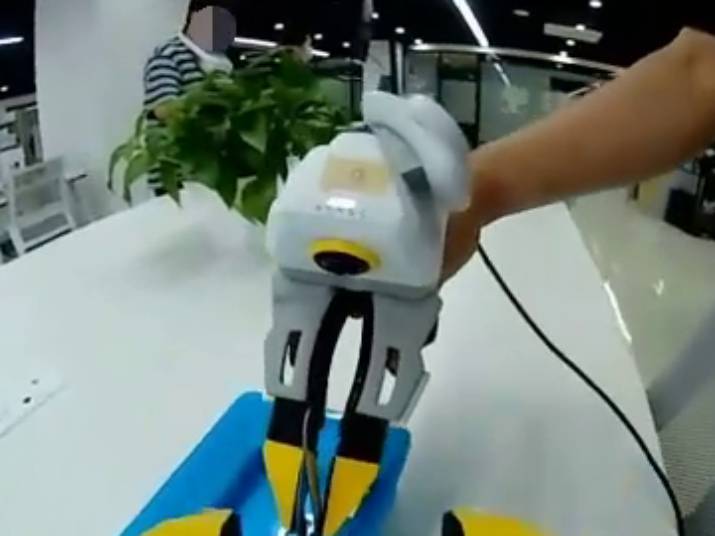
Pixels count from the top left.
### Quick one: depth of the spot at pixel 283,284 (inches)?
8 inches

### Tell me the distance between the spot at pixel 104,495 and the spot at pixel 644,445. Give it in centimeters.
44 centimeters

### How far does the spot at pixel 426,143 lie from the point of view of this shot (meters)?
0.15 meters

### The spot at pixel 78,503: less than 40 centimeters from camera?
Yes

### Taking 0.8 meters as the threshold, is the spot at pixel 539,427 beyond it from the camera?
No

